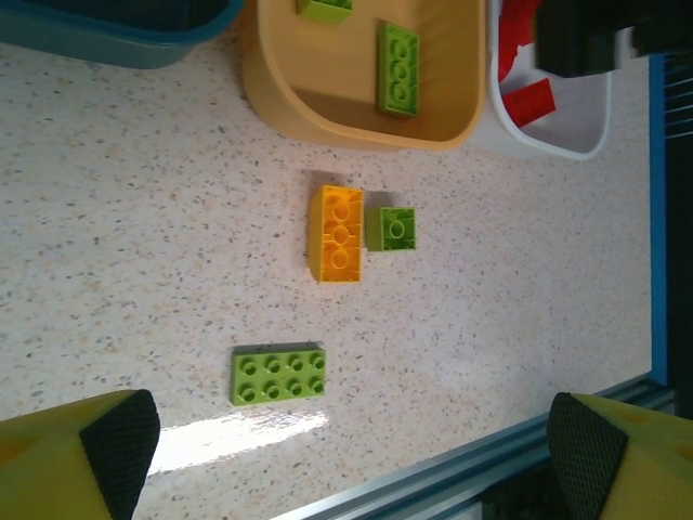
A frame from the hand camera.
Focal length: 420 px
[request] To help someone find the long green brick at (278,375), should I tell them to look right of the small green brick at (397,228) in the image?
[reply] No.
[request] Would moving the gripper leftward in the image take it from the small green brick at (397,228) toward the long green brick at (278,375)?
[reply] Yes.
